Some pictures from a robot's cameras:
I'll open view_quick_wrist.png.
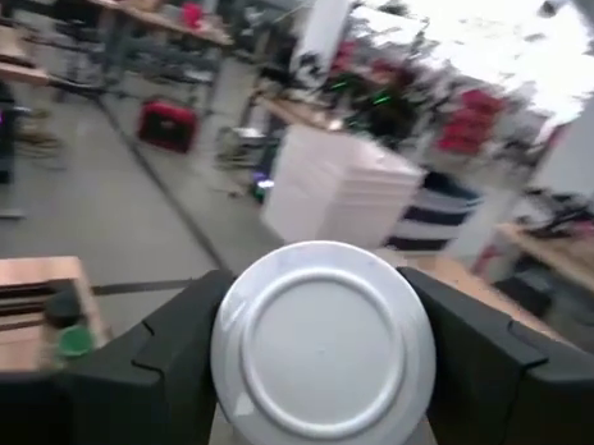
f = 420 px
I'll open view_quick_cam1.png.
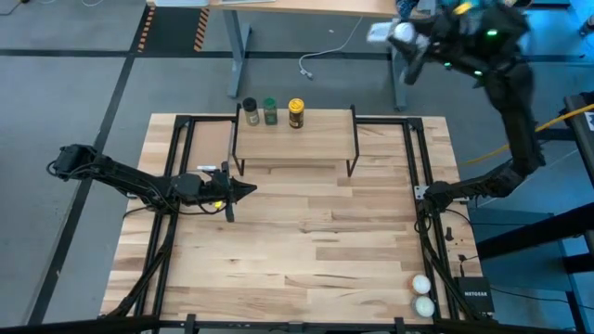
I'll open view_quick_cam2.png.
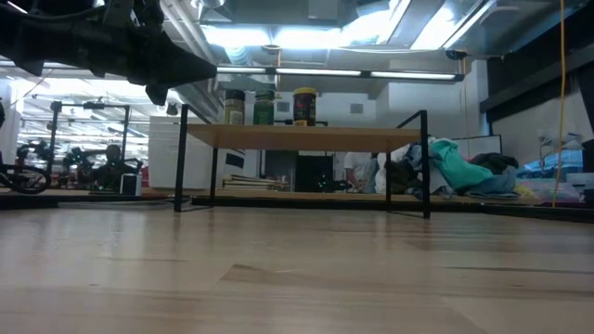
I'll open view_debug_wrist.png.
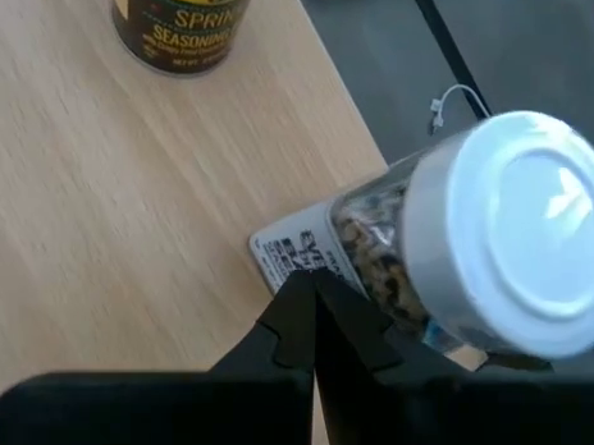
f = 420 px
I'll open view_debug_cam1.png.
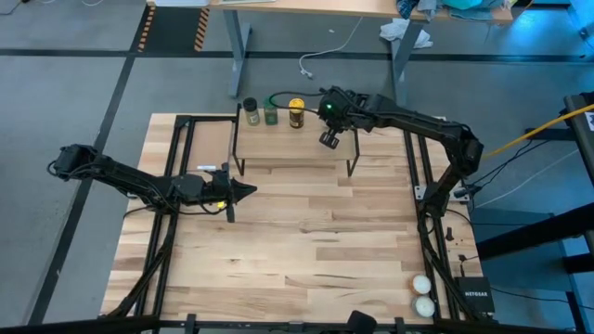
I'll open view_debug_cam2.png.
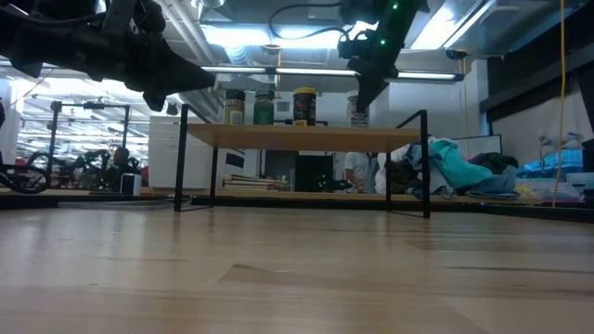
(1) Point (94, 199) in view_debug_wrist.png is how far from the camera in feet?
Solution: 0.5 ft
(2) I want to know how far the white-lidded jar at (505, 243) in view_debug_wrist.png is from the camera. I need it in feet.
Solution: 0.2 ft
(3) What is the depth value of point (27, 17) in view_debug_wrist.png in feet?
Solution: 0.5 ft
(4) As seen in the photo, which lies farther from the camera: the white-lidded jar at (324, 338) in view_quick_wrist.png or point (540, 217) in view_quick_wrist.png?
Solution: Point (540, 217) in view_quick_wrist.png
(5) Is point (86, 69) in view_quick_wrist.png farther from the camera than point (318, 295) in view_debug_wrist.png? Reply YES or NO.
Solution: YES
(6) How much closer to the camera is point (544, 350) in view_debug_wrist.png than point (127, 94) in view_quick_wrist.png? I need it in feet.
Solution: 14.4 ft
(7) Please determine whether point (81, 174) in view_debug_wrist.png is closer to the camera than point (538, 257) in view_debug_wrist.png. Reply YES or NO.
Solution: NO
